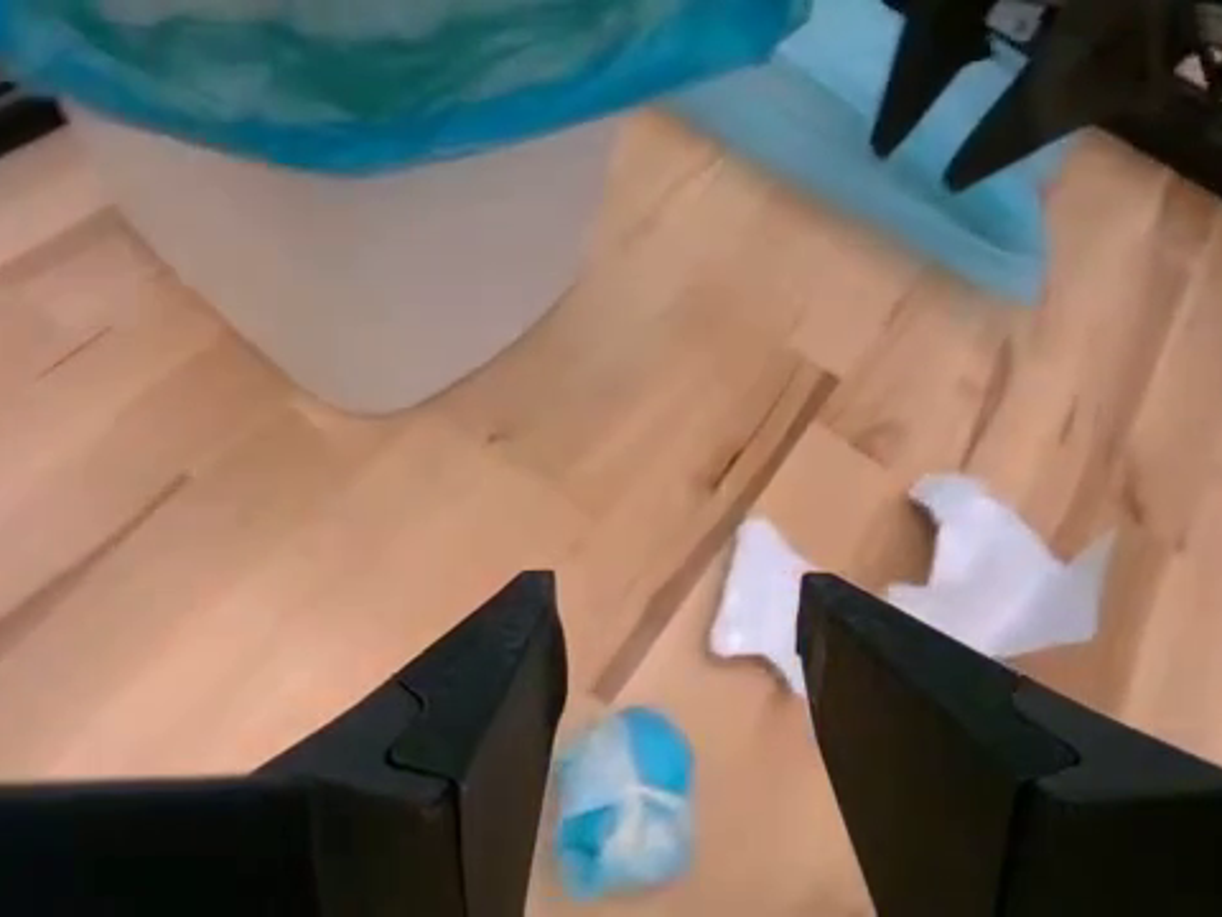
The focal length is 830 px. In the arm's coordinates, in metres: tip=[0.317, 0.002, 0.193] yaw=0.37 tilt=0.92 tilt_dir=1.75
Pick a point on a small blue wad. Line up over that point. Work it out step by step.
Small blue wad: pixel (622, 788)
Where the gripper would land: (501, 826)
Error right in the picture ≈ 0.033 m
Error up in the picture ≈ 0.008 m
Picture right, in the arm's axes = (cos(yaw), sin(yaw)) = (cos(0.37), sin(0.37)) = (0.932, 0.362)
Picture up, in the arm's axes = (-sin(yaw), cos(yaw)) = (-0.362, 0.932)
Move = error right * picture right + error up * picture up = 0.033 * (0.932, 0.362) + 0.008 * (-0.362, 0.932) = (0.028, 0.019) m
New position = tip + move = (0.317, 0.002) + (0.028, 0.019) = (0.345, 0.021) m
Distance to move = sqrt(0.028^2 + 0.019^2) = 0.034 m
Lined up before the move (within 0.02 m)? 0.034 >= 0.02, so no
